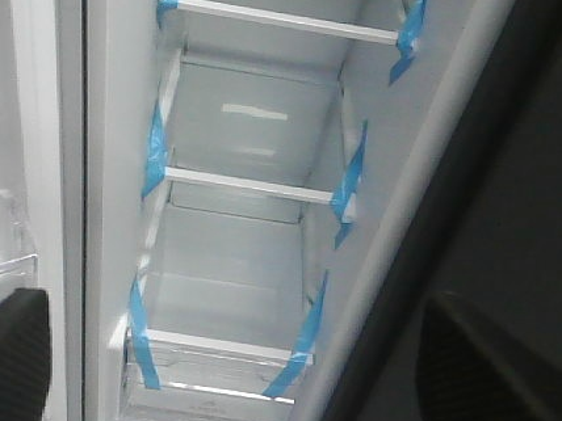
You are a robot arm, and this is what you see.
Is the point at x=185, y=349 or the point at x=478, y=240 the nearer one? The point at x=478, y=240
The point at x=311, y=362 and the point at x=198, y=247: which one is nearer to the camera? The point at x=311, y=362
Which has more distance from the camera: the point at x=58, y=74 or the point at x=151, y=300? The point at x=151, y=300
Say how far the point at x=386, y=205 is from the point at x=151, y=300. Approximately 572 millimetres
